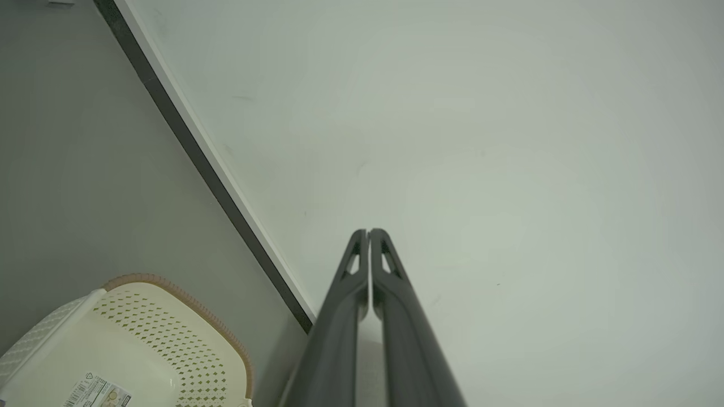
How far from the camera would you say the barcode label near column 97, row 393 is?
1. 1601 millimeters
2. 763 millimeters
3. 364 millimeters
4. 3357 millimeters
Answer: 3
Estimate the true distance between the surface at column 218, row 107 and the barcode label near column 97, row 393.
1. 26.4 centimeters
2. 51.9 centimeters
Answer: 2
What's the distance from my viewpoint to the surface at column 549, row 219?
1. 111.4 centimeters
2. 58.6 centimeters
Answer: 2
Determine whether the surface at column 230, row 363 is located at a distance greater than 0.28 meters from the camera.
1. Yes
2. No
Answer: 1
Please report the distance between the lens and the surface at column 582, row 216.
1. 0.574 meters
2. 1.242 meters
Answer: 1
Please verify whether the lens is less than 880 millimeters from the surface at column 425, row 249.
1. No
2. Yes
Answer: 2
